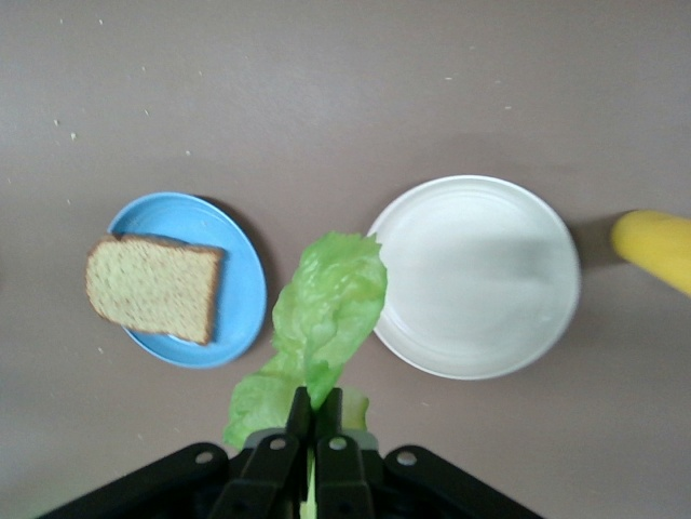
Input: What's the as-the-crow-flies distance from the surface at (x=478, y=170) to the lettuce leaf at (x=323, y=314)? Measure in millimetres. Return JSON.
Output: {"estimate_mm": 287}
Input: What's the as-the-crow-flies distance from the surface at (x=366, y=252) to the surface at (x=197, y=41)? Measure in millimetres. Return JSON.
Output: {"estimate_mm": 365}
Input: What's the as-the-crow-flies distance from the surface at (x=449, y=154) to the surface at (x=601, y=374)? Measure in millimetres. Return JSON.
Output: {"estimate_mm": 266}
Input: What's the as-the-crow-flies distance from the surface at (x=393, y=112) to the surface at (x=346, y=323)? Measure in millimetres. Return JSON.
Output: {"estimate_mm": 293}
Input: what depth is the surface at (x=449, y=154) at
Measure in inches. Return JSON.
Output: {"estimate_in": 15.4}
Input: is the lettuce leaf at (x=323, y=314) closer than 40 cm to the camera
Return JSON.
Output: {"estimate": true}
